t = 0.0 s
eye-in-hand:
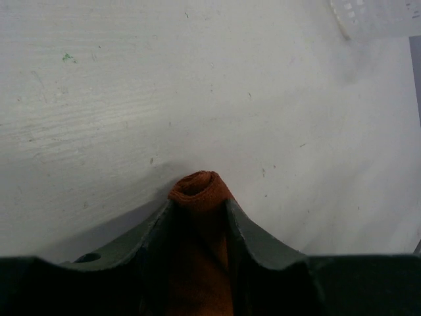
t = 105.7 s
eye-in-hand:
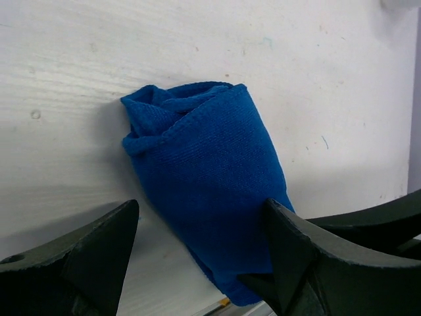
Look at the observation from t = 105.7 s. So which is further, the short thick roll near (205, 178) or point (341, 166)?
point (341, 166)

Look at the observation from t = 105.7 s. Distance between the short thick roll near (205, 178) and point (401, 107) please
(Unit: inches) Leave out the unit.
23.0

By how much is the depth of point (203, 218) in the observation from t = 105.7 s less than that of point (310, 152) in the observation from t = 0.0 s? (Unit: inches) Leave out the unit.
4.6

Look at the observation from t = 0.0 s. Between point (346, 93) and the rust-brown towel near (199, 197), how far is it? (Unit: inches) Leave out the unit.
10.3

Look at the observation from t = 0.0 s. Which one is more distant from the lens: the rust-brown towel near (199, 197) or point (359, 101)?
point (359, 101)

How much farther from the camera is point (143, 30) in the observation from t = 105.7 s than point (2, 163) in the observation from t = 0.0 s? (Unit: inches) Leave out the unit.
1.7

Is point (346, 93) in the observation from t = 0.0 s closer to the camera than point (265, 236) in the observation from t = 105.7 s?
nope

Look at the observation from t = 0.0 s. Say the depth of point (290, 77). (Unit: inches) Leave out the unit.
9.6

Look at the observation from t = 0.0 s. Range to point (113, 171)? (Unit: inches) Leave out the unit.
5.6

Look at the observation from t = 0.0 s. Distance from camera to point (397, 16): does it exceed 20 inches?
nope

